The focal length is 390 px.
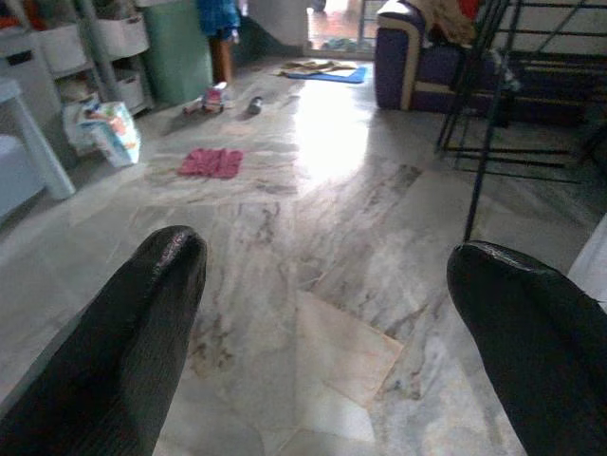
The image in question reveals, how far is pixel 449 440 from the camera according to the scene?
0.827 m

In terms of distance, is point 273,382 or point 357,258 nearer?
point 273,382

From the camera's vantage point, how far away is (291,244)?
1307 millimetres

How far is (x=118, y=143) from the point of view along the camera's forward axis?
1645 millimetres

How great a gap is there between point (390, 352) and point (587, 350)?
3.237ft

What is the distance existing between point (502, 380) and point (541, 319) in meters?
0.020

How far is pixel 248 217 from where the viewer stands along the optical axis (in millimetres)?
1424

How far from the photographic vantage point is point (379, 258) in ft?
4.110

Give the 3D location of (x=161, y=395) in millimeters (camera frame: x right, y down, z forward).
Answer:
(-29, 33, 75)

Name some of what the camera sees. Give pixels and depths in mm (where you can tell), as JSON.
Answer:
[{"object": "printed bag", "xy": [107, 131], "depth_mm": 1607}, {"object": "toy", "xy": [212, 96]}, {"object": "green bin", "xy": [178, 51]}, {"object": "small bottle", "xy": [253, 104]}, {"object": "grey marble floor", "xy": [322, 237], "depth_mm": 1337}, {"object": "pink cloth", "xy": [211, 163]}]

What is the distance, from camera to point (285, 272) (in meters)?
1.207

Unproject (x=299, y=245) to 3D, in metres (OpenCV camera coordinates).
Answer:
(-0.034, 0.062, 1.302)

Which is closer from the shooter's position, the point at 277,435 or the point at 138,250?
the point at 138,250

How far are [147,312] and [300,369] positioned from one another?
3.108ft

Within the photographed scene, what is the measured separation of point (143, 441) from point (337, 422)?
88.1cm

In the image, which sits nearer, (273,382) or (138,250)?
(138,250)

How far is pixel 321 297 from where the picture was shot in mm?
1125

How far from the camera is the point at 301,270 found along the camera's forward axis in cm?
121.1
